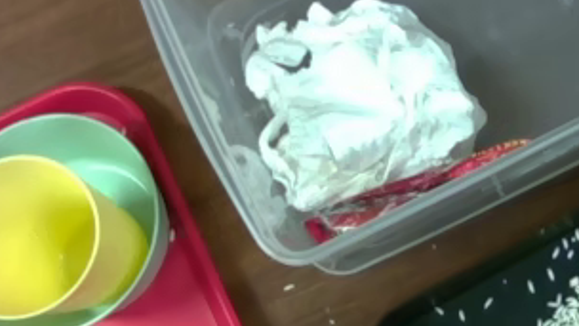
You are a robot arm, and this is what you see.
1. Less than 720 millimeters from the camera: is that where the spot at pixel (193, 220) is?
yes
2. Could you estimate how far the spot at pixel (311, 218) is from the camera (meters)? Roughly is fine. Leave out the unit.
0.35
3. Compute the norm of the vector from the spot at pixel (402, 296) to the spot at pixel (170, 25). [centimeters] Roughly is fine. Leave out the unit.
19
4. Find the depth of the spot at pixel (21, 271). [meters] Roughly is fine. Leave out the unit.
0.34
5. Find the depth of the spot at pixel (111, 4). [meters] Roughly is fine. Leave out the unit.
0.43
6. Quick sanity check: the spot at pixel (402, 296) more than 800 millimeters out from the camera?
no
